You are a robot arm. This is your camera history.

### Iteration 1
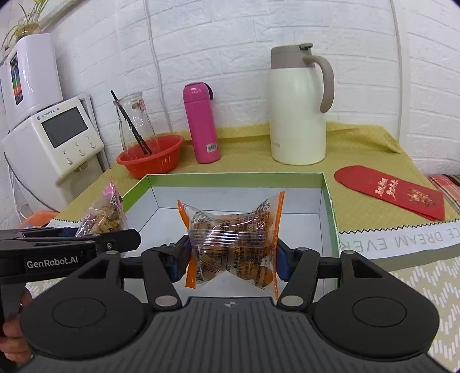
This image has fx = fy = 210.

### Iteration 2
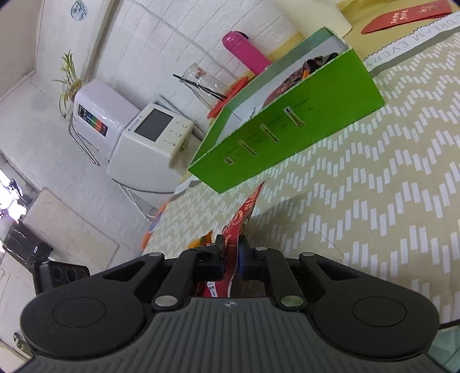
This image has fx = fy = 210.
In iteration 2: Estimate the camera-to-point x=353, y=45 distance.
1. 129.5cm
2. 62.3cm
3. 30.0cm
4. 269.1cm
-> 3.
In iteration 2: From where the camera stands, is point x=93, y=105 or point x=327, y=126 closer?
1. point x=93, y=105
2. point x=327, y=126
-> 2.
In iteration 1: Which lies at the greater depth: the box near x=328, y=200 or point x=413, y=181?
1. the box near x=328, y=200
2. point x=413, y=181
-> 2.
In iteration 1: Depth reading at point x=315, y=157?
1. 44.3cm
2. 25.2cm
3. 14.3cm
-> 1.
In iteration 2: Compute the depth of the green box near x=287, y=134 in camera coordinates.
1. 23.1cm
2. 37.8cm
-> 1.
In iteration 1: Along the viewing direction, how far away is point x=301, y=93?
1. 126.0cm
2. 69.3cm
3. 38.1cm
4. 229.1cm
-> 3.
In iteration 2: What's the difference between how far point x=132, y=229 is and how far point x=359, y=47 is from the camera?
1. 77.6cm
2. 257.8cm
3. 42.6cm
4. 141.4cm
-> 1.
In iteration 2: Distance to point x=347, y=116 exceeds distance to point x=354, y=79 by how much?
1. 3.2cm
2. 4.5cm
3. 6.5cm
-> 1.
